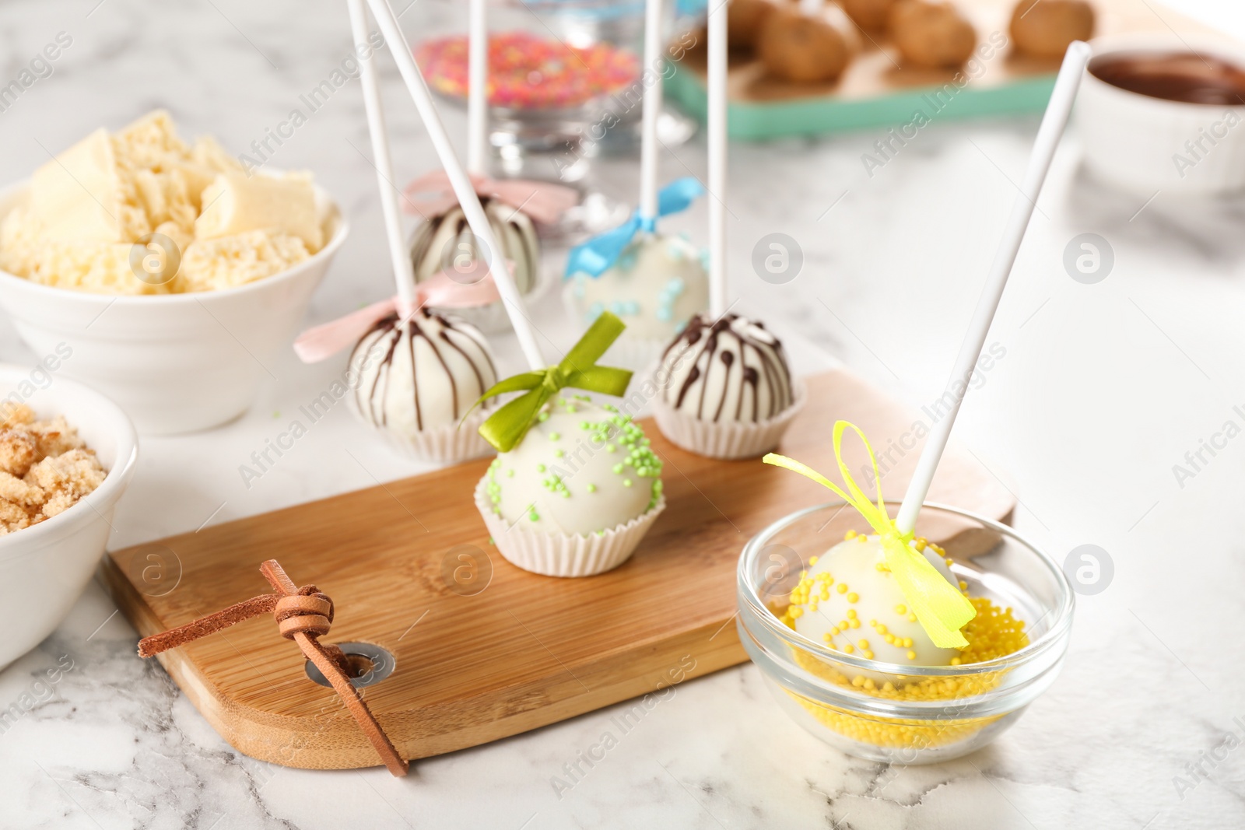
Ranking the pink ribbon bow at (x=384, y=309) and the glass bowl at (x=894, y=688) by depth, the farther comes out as the pink ribbon bow.
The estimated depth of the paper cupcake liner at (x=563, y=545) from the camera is 48.9 centimeters.
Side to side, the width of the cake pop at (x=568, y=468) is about 4.4 centimeters.
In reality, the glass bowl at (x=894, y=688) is 7.6 centimeters wide.
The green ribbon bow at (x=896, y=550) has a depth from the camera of 43.9 centimeters.
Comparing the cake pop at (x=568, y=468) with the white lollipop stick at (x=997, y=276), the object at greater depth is the cake pop.
